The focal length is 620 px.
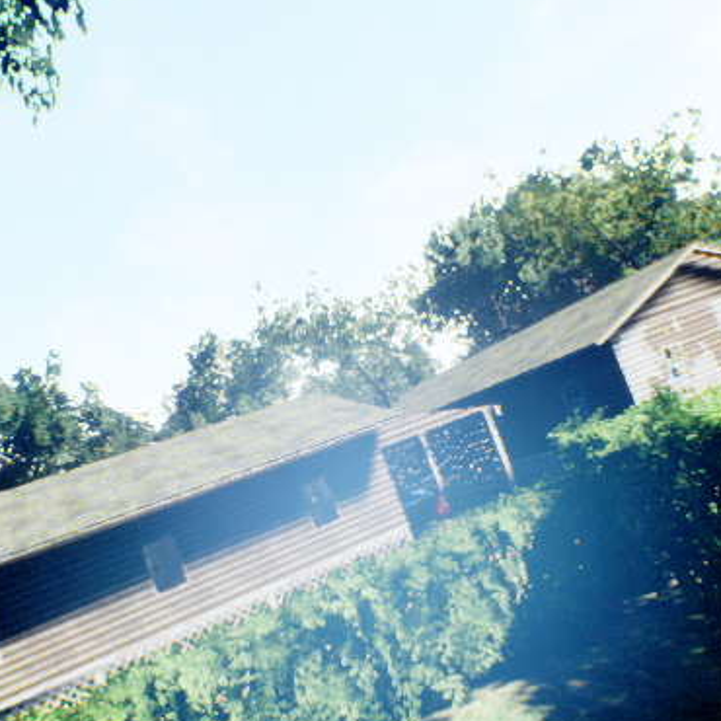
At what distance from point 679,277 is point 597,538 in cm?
1772

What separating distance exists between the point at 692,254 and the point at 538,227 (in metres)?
52.9

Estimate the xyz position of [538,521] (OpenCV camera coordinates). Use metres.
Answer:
(2.74, 2.53, 9.61)

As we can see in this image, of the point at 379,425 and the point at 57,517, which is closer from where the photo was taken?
the point at 57,517

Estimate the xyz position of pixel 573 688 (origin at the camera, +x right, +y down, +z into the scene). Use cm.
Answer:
(275, 427, 782)

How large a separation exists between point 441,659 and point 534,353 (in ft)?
63.0

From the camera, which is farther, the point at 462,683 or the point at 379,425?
the point at 379,425

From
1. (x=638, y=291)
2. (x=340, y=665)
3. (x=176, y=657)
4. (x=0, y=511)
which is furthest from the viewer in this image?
(x=638, y=291)

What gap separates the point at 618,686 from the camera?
7.51 metres

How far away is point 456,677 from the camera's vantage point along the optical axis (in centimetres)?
831

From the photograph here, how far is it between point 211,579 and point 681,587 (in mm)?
12444

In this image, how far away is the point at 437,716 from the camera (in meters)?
8.32

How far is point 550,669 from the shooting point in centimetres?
860

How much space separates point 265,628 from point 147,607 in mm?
10627

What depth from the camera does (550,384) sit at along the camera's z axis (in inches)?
992

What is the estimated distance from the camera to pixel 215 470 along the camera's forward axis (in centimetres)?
1765

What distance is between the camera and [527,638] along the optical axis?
931 centimetres

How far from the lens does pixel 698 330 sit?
2423cm

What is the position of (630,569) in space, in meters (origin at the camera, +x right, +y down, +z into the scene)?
(4.33, 3.42, 10.00)

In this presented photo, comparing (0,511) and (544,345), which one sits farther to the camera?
(544,345)

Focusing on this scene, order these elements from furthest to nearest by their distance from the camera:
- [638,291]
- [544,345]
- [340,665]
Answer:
1. [544,345]
2. [638,291]
3. [340,665]

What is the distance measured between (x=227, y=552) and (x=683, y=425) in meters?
13.5

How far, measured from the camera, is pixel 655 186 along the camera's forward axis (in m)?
77.9
